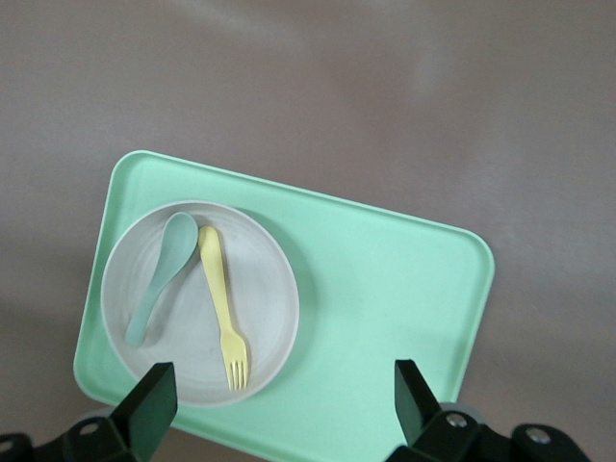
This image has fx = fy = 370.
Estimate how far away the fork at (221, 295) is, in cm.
35.9
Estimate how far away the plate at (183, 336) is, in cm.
36.1
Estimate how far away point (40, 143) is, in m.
0.402
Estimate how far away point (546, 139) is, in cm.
32.7
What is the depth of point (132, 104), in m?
0.384
